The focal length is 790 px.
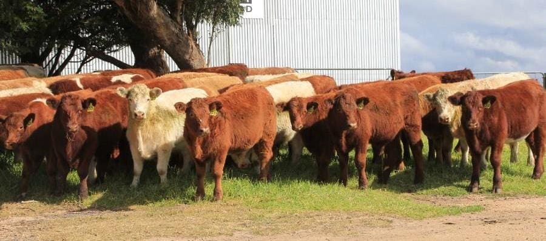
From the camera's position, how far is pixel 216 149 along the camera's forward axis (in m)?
11.7

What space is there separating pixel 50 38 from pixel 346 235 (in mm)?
16568

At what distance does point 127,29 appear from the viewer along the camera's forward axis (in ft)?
77.5

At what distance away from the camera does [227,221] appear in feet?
33.7

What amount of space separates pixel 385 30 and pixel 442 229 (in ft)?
89.5

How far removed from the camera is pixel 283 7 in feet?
115

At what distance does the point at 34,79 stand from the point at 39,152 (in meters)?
5.14

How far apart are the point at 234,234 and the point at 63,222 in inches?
108

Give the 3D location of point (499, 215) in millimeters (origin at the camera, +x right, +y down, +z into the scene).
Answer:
(3033, 1267, 10609)

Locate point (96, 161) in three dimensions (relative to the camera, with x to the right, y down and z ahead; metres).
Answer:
(-3.03, 0.70, 13.65)

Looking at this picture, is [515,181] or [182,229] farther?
[515,181]

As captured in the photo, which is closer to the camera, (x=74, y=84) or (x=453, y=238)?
(x=453, y=238)

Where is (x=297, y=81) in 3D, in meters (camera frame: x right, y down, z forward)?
(0.50, -0.80, 16.23)

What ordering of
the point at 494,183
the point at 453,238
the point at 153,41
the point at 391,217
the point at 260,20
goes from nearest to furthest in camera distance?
the point at 453,238 < the point at 391,217 < the point at 494,183 < the point at 153,41 < the point at 260,20

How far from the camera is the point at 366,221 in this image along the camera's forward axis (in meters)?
10.2

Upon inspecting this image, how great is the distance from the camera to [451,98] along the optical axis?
12961mm

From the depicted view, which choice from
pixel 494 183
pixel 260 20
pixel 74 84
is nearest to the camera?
pixel 494 183

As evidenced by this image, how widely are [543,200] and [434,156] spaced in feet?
13.0

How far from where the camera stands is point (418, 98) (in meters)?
14.0

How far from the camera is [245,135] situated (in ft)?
40.5

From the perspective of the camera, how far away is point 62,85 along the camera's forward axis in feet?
55.9

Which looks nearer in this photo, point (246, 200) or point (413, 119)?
point (246, 200)

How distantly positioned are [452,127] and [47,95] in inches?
294
